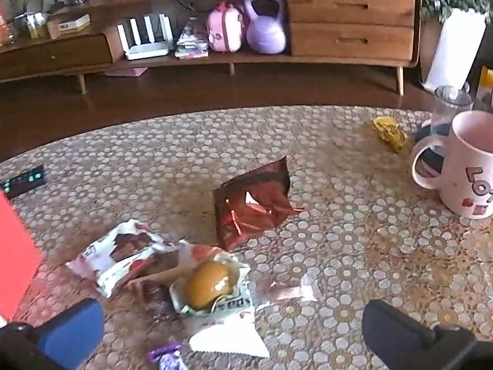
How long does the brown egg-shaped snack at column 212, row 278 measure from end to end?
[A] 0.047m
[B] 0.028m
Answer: [A]
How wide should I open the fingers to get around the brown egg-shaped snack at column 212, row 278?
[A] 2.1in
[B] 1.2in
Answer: [B]
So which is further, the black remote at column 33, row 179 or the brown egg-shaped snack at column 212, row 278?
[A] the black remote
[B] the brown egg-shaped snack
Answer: [A]
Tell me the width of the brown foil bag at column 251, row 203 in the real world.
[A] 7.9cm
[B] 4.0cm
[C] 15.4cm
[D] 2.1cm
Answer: [A]
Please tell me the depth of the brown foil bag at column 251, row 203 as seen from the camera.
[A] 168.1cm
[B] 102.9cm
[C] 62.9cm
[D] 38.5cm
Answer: [D]
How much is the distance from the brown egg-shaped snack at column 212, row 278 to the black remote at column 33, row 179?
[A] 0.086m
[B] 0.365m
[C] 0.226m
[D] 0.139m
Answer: [B]
